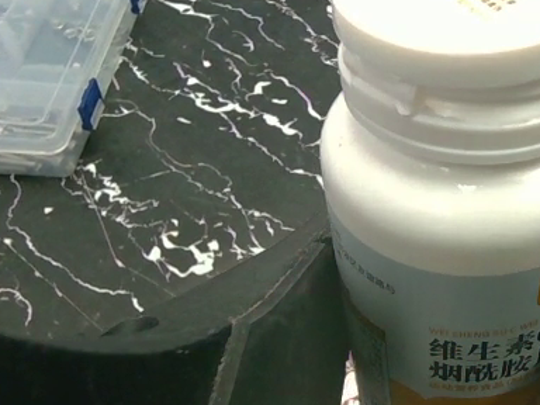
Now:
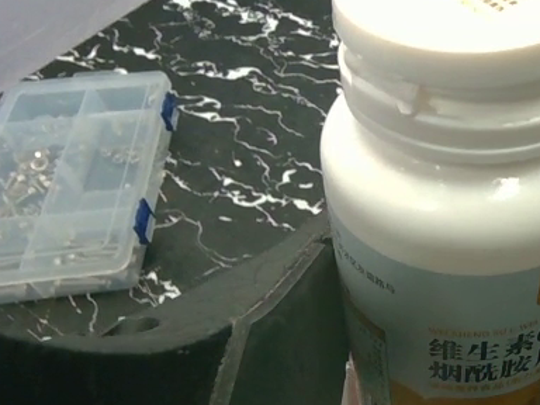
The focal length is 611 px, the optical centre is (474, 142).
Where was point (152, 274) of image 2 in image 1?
[91, 166]
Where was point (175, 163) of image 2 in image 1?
[135, 51]
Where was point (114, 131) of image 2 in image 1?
[70, 3]
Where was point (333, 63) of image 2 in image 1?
out of view
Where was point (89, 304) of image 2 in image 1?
[11, 186]
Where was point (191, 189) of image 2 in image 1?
[150, 82]
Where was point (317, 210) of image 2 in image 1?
[288, 132]
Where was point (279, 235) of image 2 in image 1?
[243, 151]
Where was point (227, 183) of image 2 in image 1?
[191, 83]
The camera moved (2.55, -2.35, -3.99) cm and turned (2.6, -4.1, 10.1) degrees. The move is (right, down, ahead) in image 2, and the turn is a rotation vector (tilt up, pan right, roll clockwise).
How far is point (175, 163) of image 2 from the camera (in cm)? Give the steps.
Match in image 1: (135, 51)
Lens distortion: small
With the camera's turn undone = (135, 51) rotated by (-2.6, 4.1, -10.1) degrees = (183, 136)
Parallax in y = 136 - 163 = -27 px
Pixels from centre = 136 - 142 = -6 px
Depth = (focal length · move down - pixels from centre · move ahead) / parallax = (611 · (-2.35) - (-6) · (-3.99)) / (-27) = (-1435.85 - 23.94) / (-27) = -1459.79 / (-27) = 54.1 cm
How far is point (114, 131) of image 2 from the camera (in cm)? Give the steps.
Match in image 1: (70, 3)
Lens distortion: too large to triangulate
Depth by eye ≈ 49.7 cm
